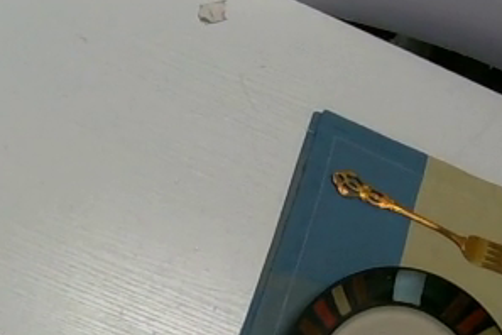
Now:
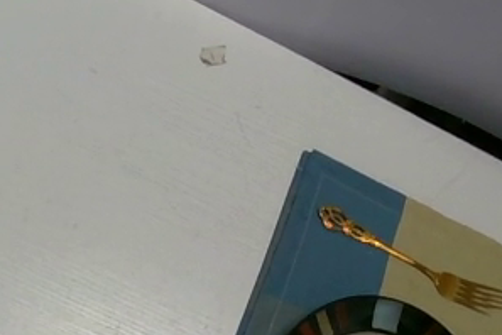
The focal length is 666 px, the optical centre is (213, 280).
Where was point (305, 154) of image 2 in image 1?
[315, 116]
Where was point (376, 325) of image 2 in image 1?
[397, 298]
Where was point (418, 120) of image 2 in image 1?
[439, 70]
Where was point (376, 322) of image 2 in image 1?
[397, 295]
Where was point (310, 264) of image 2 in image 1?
[324, 235]
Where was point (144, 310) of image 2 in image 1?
[148, 294]
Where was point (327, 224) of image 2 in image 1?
[341, 190]
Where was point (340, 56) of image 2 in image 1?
[352, 4]
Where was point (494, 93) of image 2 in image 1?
out of view
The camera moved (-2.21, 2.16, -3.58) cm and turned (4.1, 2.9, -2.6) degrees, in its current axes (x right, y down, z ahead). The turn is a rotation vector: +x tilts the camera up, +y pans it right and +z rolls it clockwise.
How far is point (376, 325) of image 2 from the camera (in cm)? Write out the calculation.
Same point in image 1: (397, 298)
Lens distortion: small
With the camera's turn undone = (397, 298) rotated by (-4.1, -2.9, 2.6) degrees = (360, 353)
Disparity in y = 353 − 325 = 28 px
Pixels from centre = 353 − 280 = 73 px
Depth = (focal length × move down − pixels from centre × move ahead) ÷ disparity = (666 × 2.16 − 73 × (-3.58)) ÷ 28 = (1438.56 − (-261.34)) ÷ 28 = 1699.9 ÷ 28 = 60.7 cm
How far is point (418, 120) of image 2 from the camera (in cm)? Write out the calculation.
Same point in image 1: (439, 70)
Lens distortion: small
With the camera's turn undone = (439, 70) rotated by (-4.1, -2.9, 2.6) degrees = (406, 133)
Disparity in y = 133 − 120 = 13 px
Pixels from centre = 133 − 280 = -147 px
Depth = (focal length × move down − pixels from centre × move ahead) ÷ disparity = (666 × 2.16 − (-147) × (-3.58)) ÷ 13 = (1438.56 − 526.26) ÷ 13 = 912.3 ÷ 13 = 70.2 cm
